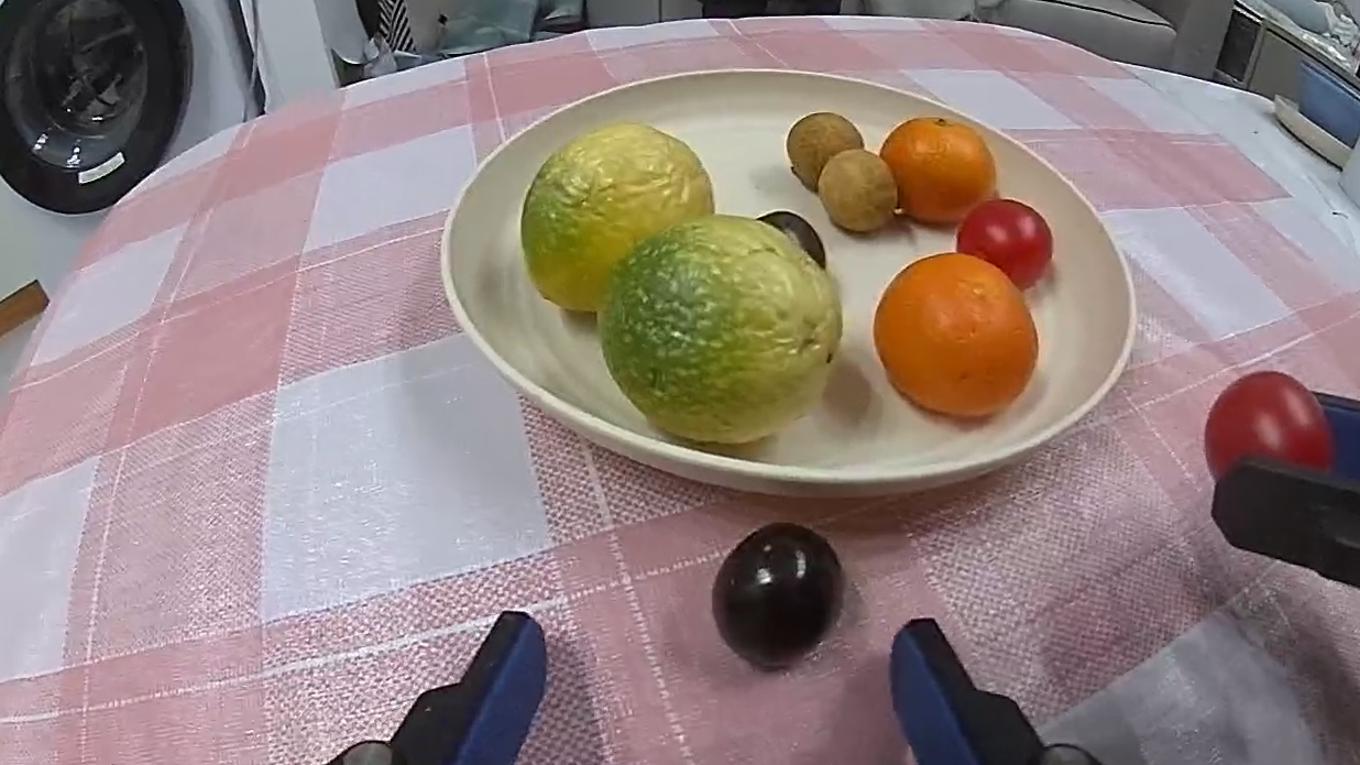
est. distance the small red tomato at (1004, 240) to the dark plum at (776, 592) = 12 centimeters
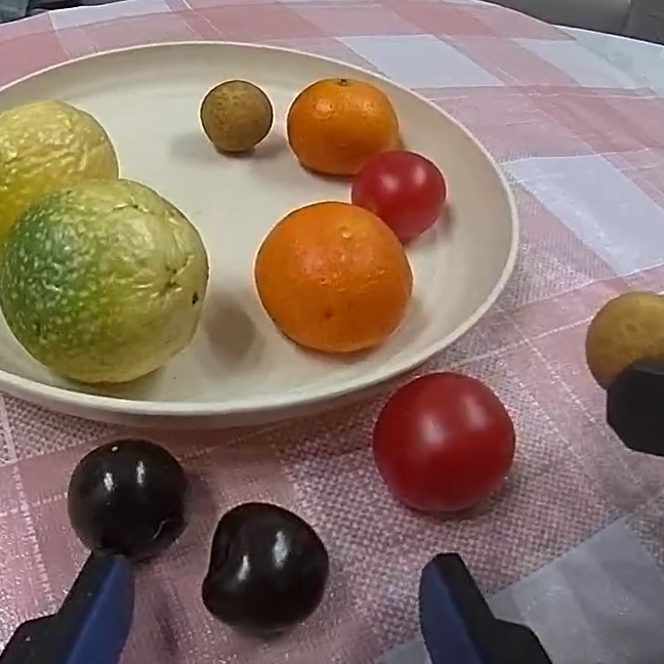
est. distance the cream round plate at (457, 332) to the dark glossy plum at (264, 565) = 7 centimeters
